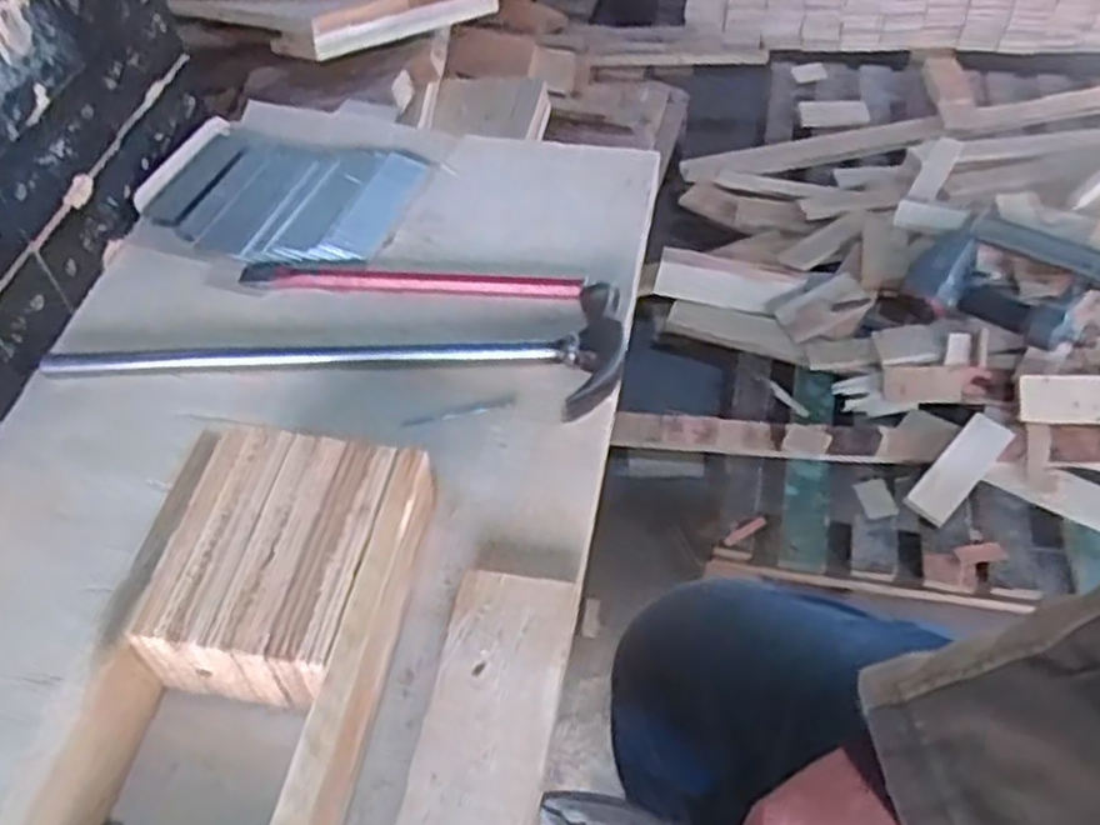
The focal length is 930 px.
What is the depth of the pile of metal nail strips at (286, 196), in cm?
70.4
